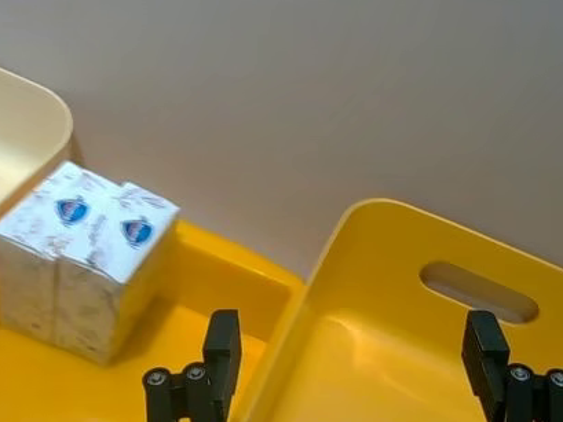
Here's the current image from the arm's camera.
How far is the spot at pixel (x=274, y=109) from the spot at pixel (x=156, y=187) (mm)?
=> 131 millimeters
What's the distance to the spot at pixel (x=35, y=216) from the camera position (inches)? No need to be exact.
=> 11 inches
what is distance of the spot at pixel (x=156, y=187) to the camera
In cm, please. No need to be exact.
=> 41 centimeters
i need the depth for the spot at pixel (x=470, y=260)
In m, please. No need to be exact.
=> 0.33 meters
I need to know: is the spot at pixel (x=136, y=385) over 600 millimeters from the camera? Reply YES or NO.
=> NO
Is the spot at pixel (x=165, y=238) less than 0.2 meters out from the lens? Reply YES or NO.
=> NO
